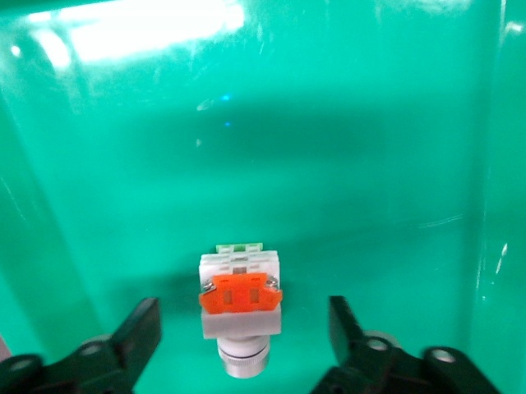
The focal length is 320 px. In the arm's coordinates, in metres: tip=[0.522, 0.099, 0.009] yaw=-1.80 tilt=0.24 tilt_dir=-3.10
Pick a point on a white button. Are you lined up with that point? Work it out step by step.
White button: pixel (240, 304)
Going straight down, the gripper lands at: (245, 320)
Gap right in the image ≈ -0.001 m
Gap up in the image ≈ 0.022 m
Image right, in the arm's axes = (cos(yaw), sin(yaw)) = (cos(-1.80), sin(-1.80)) = (-0.227, -0.974)
Image up, in the arm's axes = (-sin(yaw), cos(yaw)) = (0.974, -0.227)
Move = gap right × image right + gap up × image up = -0.001 × (-0.227, -0.974) + 0.022 × (0.974, -0.227) = (0.022, -0.004) m
New position = tip + move = (0.522, 0.099) + (0.022, -0.004) = (0.544, 0.095) m
Length of the move = √(0.022² + (-0.004)²) = 0.022 m
Lined up (within 0.02 m)? 0.022 ≥ 0.02, so no
